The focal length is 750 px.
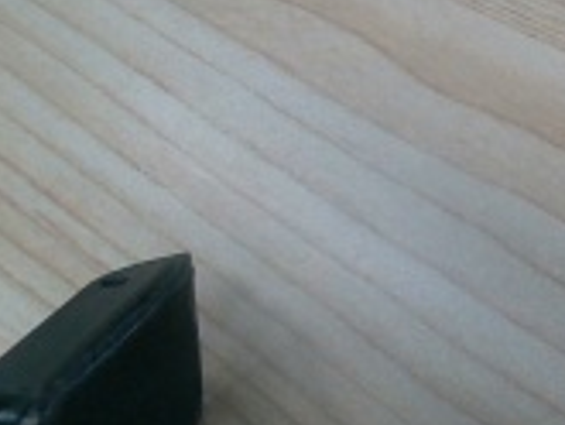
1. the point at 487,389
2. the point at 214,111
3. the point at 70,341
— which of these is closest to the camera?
the point at 70,341

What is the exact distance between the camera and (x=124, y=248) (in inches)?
4.85

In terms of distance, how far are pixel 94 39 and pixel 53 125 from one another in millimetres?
18

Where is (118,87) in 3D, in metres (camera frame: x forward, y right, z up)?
(0.139, -0.028, 0.021)

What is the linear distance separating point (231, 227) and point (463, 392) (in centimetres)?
4.5

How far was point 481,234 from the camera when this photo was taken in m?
0.11

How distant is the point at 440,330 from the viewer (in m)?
0.11

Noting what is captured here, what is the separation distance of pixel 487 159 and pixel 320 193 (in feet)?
0.09

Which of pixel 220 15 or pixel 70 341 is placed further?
pixel 220 15

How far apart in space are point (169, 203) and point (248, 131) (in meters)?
0.02

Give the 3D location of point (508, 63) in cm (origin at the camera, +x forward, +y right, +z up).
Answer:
(12.6, 3.9, 2.6)

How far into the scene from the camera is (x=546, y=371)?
10.2 centimetres

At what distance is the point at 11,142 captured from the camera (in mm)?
138

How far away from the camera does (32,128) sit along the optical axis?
0.14 m

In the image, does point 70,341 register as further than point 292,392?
No

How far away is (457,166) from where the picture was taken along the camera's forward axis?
11.9 centimetres

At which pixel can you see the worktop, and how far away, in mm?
(470, 77), 126 mm

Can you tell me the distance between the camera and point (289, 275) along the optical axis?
11.6 centimetres
